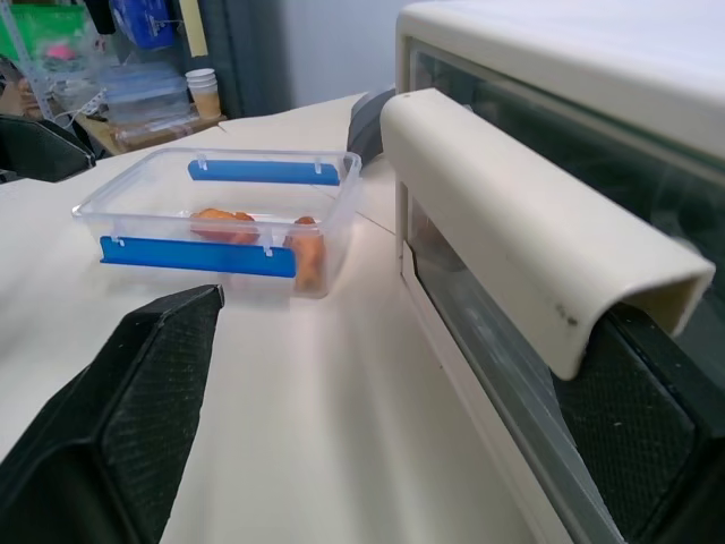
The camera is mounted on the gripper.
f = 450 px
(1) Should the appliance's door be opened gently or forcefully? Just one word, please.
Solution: Gently
(2) The cream handle at [532, 227] closer than 20 cm to the lens?
Solution: Yep.
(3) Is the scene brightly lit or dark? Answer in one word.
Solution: Bright
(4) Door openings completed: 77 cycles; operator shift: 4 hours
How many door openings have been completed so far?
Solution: 77 cycles
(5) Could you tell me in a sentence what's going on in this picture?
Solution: A black gripper is at the handle of a cream-coloured appliance with a glass door, next to a clear plastic container holding some brown food on a pale table.
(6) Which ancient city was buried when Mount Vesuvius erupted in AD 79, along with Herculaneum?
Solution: Pompeii
